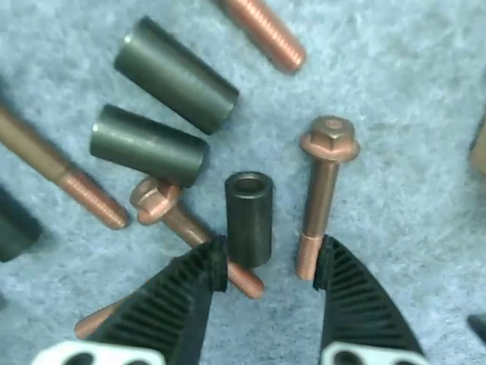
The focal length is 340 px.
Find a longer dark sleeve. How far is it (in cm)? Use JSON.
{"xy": [176, 74], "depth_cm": 9.7}
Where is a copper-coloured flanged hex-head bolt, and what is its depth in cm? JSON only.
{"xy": [323, 194], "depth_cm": 12.6}
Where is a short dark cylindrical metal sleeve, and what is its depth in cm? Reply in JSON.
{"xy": [249, 218], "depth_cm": 12.3}
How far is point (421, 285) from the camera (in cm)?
16.8
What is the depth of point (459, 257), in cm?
16.0
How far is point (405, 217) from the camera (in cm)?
14.6
